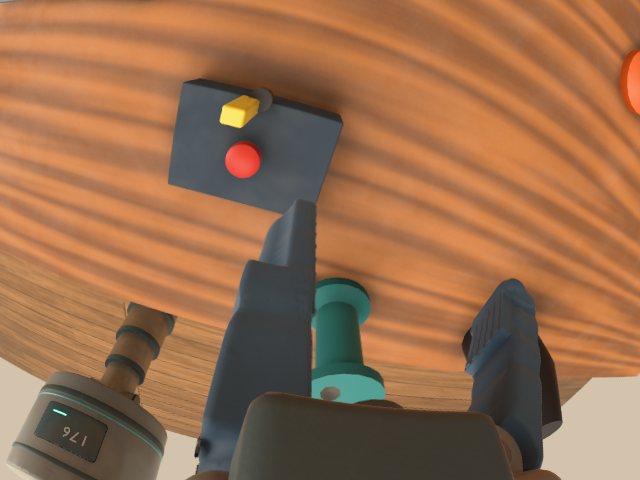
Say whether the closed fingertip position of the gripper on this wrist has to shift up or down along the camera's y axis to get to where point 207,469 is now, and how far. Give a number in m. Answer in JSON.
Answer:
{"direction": "down", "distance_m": 0.044}

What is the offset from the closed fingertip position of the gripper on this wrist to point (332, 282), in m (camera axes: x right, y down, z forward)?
(0.019, 0.049, 0.205)

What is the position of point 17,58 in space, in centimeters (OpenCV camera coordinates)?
(-33.6, -20.1, 21.5)

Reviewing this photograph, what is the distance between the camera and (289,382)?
6.2 cm

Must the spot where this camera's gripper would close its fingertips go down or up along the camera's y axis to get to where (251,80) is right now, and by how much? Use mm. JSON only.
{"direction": "up", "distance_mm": 133}

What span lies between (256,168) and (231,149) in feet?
0.076

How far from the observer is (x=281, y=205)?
27.4 centimetres

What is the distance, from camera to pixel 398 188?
12.14 inches

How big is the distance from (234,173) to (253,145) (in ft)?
0.082

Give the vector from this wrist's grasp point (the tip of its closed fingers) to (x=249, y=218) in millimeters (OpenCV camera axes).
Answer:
(-65, -19, 174)

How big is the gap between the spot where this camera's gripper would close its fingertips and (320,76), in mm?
170

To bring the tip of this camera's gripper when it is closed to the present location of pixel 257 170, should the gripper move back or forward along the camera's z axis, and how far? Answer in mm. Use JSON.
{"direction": "forward", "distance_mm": 107}

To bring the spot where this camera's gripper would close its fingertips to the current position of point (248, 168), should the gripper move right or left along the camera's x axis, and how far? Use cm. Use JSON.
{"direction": "left", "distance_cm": 4.7}

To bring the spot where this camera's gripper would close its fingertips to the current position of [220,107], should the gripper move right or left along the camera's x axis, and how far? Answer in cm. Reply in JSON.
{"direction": "left", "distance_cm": 7.0}

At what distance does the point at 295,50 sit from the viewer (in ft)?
0.796

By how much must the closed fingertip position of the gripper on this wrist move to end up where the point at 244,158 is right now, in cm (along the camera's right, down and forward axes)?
(-4.9, -5.6, 7.8)

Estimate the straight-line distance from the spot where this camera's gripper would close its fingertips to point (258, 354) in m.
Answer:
0.090

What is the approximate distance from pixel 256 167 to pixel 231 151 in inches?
0.87

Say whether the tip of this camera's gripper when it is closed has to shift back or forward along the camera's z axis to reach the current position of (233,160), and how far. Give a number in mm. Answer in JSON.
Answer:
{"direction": "forward", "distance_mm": 79}

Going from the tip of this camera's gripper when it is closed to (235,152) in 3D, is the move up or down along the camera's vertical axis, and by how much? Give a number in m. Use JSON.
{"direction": "up", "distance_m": 0.060}
